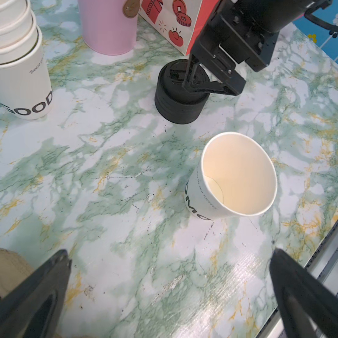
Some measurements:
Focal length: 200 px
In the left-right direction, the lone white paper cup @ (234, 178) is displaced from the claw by 9.4cm right.
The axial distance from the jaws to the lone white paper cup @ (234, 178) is 17.1cm.
